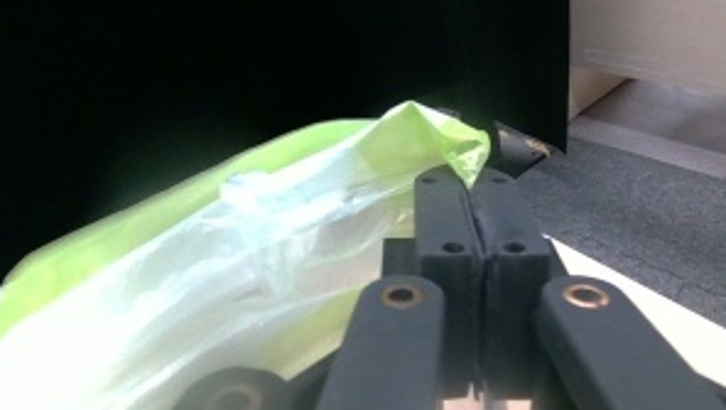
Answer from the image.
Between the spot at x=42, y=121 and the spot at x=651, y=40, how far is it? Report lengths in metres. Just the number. 1.54
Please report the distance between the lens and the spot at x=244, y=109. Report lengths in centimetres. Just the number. 140
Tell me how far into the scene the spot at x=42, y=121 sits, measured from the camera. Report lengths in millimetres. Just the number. 1131
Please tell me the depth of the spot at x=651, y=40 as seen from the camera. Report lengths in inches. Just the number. 57
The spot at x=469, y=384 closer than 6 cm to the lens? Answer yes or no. No
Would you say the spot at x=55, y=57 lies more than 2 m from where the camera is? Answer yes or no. No
